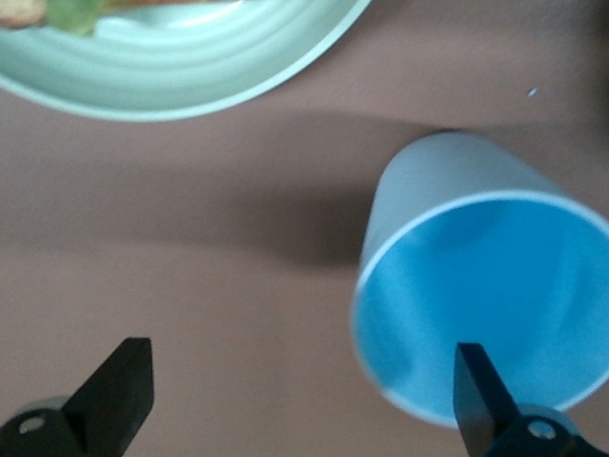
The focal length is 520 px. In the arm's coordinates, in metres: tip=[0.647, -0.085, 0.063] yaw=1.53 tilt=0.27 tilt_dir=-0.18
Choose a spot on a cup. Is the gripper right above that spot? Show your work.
Cup: at (481, 254)
Spot straight below the gripper: (318, 263)
Error right in the image ≈ 0.069 m
Error up in the image ≈ 0.012 m
Image right, in the arm's axes = (cos(yaw), sin(yaw)) = (cos(1.53), sin(1.53)) = (0.041, 0.999)
Image up, in the arm's axes = (-sin(yaw), cos(yaw)) = (-0.999, 0.041)
Move = error right × image right + error up × image up = 0.069 × (0.041, 0.999) + 0.012 × (-0.999, 0.041) = (-0.009, 0.069) m
New position = tip + move = (0.647, -0.085) + (-0.009, 0.069) = (0.638, -0.016) m
Distance to move = √((-0.009)² + 0.069²) = 0.070 m
Lined up (within 0.02 m)? 0.070 ≥ 0.02, so no
